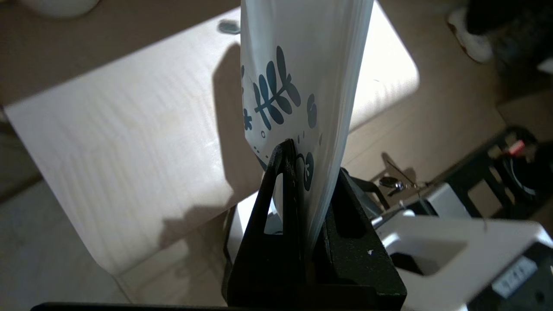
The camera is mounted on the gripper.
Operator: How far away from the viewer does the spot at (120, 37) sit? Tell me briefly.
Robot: Maybe 32 cm.
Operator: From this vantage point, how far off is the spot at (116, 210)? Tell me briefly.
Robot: Looks like 30 cm.
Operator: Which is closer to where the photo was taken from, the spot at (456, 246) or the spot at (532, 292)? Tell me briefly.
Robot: Looks like the spot at (532, 292).
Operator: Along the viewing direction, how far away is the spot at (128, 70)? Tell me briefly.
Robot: 31 cm.
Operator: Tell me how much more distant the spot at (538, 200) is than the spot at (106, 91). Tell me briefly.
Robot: 20 cm, approximately.
